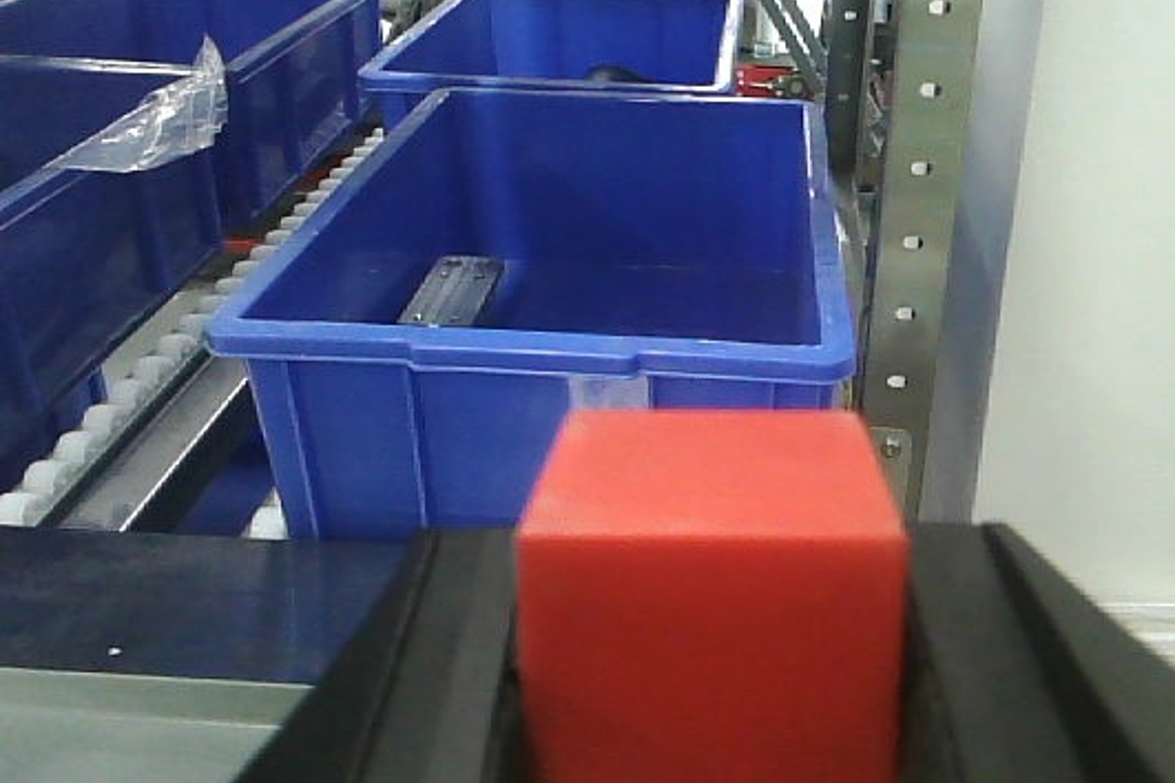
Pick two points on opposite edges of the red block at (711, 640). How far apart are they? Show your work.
True span ~ 3.1 cm
Endpoints: (518, 640), (903, 640)
Apparent span = 903 - 518 = 385 px
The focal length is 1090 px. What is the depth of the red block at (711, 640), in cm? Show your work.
Depth = focal length * true span / apparent span = 1090 * 3.1 / 385 = 8.8 cm
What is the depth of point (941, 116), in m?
0.676
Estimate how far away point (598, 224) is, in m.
1.024
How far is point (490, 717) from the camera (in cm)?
7.9
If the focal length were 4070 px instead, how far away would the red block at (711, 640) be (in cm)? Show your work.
Depth = focal length * true span / apparent span = 4070 * 3.1 / 385 = 32.8 cm
